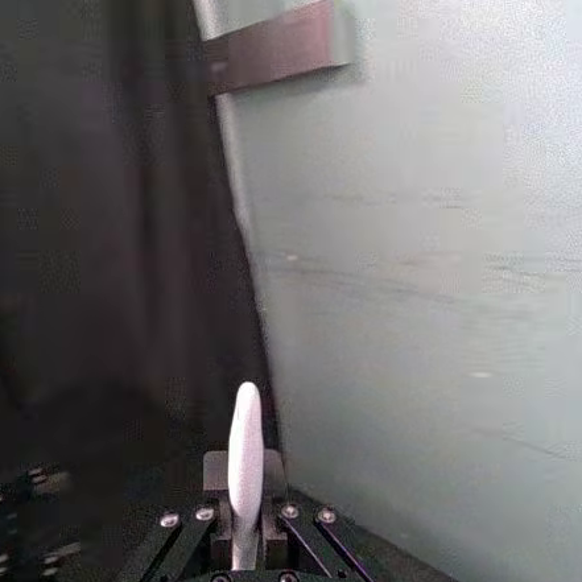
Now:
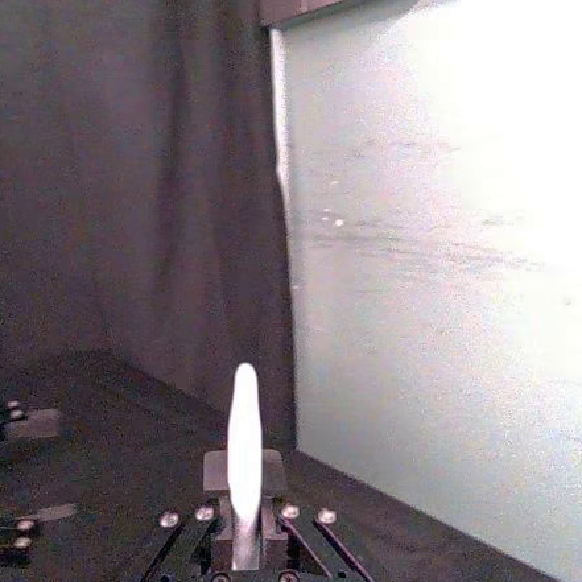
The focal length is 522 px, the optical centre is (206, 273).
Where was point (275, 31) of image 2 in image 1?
[221, 97]
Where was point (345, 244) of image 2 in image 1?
[299, 275]
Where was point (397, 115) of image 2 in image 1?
[327, 173]
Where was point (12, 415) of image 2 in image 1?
[34, 480]
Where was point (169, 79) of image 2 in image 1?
[136, 151]
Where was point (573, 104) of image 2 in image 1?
[453, 174]
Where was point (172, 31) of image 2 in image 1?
[133, 110]
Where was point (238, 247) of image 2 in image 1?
[211, 281]
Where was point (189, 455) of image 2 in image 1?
[173, 477]
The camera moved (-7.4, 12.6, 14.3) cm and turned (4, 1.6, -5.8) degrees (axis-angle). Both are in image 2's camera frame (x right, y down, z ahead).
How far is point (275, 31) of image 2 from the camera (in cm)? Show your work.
Match in image 1: (221, 97)
Lens distortion: small
Without the rotation = (221, 97) rotated by (-4, -1.6, 5.8) degrees = (222, 138)
Shift in y = 138 − 31 = 107 px
Pixels from centre = 138 − 273 = -135 px
Depth = (focal length × move down − pixels from centre × move ahead) / shift = (522 × 12.6 − (-135) × 14.3) / 107 = (6577.2 − (-1930.5)) / 107 = 8507.7 / 107 = 79.5 cm
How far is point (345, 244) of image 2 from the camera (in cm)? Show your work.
Match in image 1: (299, 275)
Lens distortion: small
Without the rotation = (299, 275) rotated by (-4, -1.6, 5.8) degrees = (282, 320)
Shift in y = 320 − 244 = 76 px
Pixels from centre = 320 − 273 = 47 px
Depth = (focal length × move down − pixels from centre × move ahead) / shift = (522 × 12.6 − 47 × 14.3) / 76 = (6577.2 − 672.1) / 76 = 5905.1 / 76 = 77.7 cm
